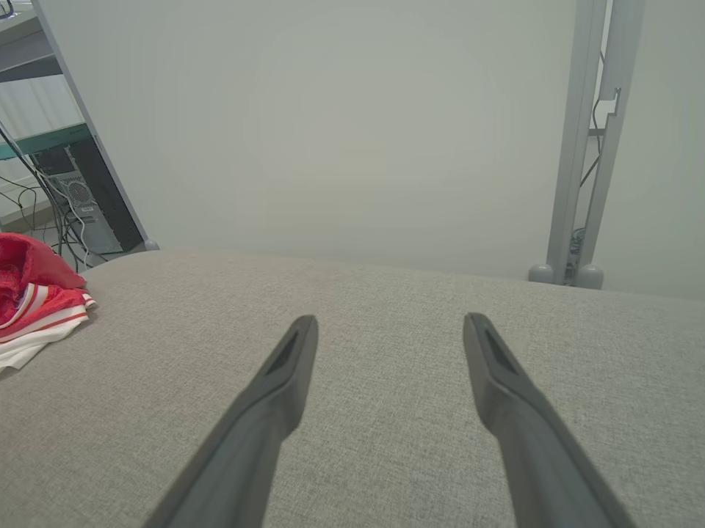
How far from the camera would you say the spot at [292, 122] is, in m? 0.663 meters
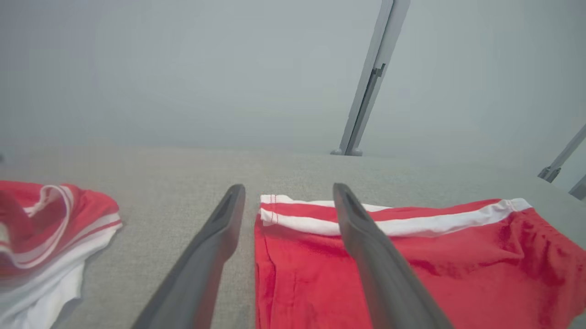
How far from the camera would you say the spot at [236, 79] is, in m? 0.551 meters
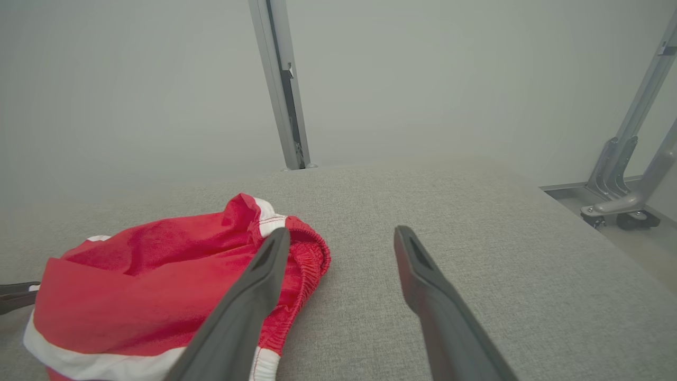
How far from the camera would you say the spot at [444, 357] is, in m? 0.062 meters
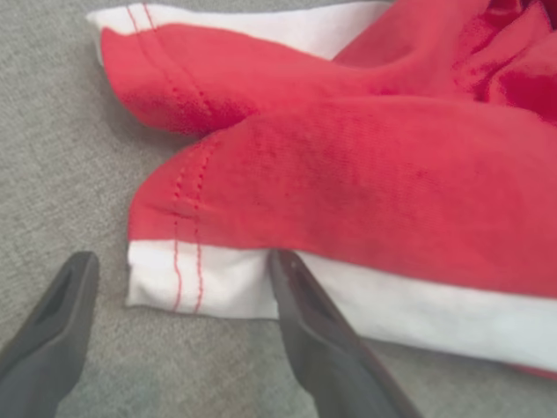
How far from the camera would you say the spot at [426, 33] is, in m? 0.140 meters
